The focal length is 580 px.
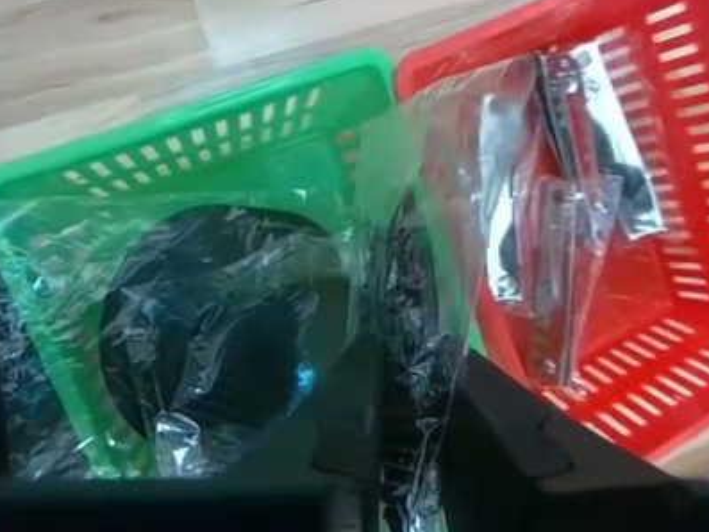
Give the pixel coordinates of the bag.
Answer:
(402,320)

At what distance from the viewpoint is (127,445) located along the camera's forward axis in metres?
0.148

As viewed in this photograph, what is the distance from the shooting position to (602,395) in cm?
22.5

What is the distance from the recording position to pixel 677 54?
0.202 metres

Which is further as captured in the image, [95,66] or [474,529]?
[95,66]

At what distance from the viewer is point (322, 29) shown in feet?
0.685

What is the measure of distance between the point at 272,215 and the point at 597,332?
0.523 ft

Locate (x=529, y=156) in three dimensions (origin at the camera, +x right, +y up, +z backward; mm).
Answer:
(67, 42, -222)

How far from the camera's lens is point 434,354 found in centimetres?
8.9

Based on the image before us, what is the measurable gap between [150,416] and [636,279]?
0.201 m

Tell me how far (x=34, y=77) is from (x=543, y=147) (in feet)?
0.604

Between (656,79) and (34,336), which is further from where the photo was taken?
(656,79)

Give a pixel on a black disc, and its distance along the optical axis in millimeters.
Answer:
(213, 354), 150 millimeters

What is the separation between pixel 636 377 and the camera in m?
0.227

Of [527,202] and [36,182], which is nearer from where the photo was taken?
[36,182]

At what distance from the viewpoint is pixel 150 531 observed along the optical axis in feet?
0.113

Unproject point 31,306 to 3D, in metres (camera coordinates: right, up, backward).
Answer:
(-0.079, -0.010, -0.141)

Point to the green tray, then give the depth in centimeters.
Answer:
(229, 122), 16.0 centimeters

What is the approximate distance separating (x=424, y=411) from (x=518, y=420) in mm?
19

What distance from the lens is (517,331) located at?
0.229m
